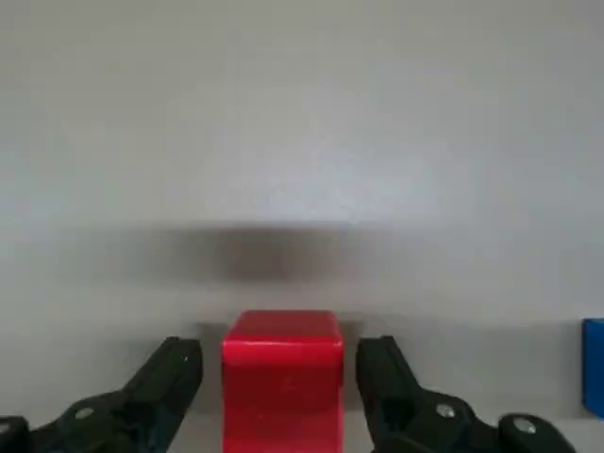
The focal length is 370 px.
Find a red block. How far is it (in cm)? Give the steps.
Position in the image: (283, 381)
Edges: (222, 381), (343, 381)
Span in pixels = 343 - 222 = 121 px
Physical span ≈ 4.7 cm
Depth = focal length × physical span / span in pixels = 370 × 4.7 / 121 = 14.4 cm
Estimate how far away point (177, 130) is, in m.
0.191
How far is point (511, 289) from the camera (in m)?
0.195
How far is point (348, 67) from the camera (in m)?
0.192
